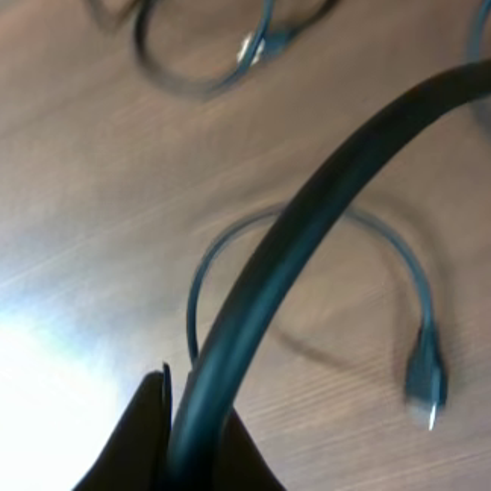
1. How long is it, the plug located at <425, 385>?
2.1 inches.
